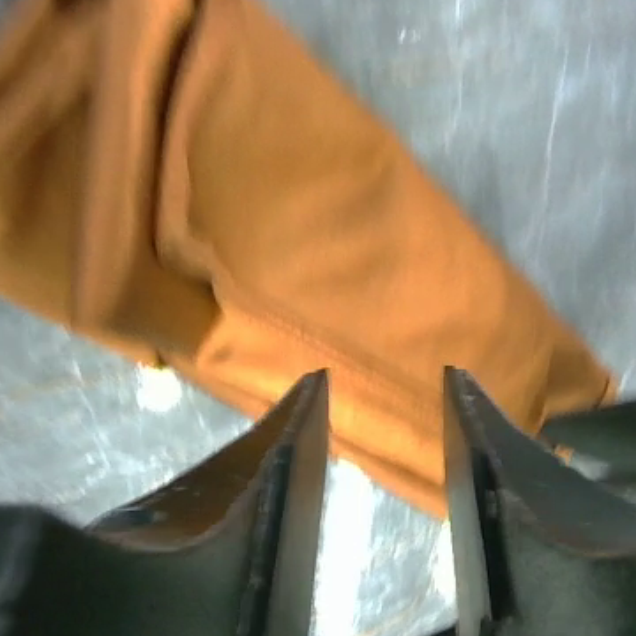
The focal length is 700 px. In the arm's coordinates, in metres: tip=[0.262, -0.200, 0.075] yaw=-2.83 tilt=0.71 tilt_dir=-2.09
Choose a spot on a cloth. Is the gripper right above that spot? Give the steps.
Cloth: pixel (147, 170)
Going straight down, the gripper lands at: (282, 303)
Gap right in the image ≈ -0.032 m
Gap up in the image ≈ 0.043 m
Image right, in the arm's axes = (cos(yaw), sin(yaw)) = (cos(-2.83), sin(-2.83)) = (-0.952, -0.307)
Image up, in the arm's axes = (-sin(yaw), cos(yaw)) = (0.307, -0.952)
Move = gap right * image right + gap up * image up = -0.032 * (-0.952, -0.307) + 0.043 * (0.307, -0.952) = (0.044, -0.031) m
Target = tip + move = (0.262, -0.200) + (0.044, -0.031) = (0.306, -0.231) m
Length of the move = sqrt(0.044^2 + (-0.031)^2) = 0.054 m
Lined up (within 0.02 m)? 0.054 >= 0.02, so no
